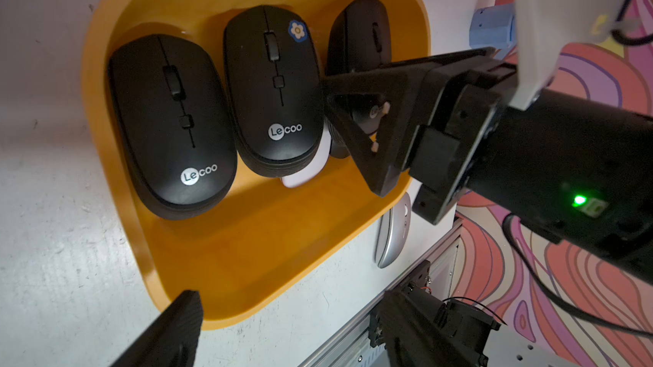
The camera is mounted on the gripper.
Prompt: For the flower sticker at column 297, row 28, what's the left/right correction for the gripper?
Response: Right: 5 mm

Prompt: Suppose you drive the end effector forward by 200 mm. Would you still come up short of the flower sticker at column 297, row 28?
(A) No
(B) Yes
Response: A

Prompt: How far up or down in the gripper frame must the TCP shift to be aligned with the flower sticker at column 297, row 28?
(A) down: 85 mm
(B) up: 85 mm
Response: B

